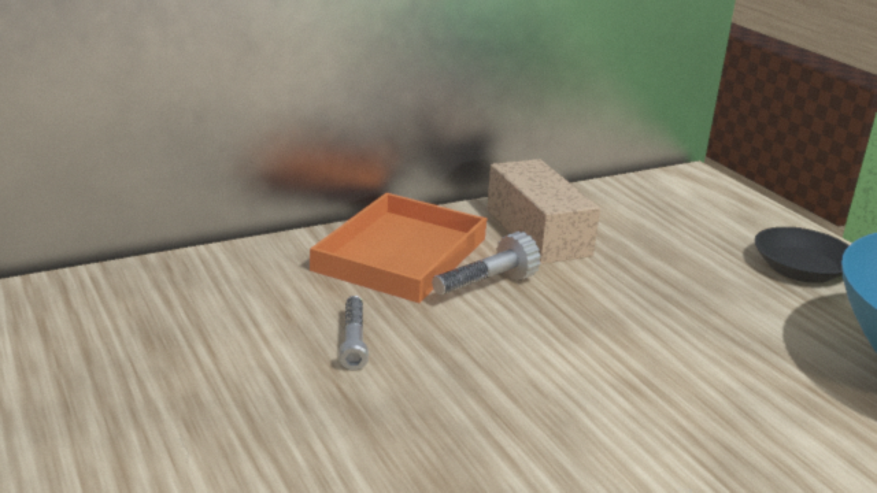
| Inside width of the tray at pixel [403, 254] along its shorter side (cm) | 7.1 |
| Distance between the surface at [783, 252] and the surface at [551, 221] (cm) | 16.5 |
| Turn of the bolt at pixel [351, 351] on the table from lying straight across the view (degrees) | 86 |
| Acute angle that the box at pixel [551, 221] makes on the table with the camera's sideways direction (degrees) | 68 |
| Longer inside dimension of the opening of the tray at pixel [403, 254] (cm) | 9.3 |
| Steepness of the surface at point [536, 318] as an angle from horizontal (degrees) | 0 |
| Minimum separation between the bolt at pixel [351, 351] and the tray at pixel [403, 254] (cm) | 2.8 |
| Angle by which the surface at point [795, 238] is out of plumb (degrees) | 41 |
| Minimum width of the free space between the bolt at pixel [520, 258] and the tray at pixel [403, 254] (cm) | 0.5 |
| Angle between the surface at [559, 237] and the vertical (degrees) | 0 |
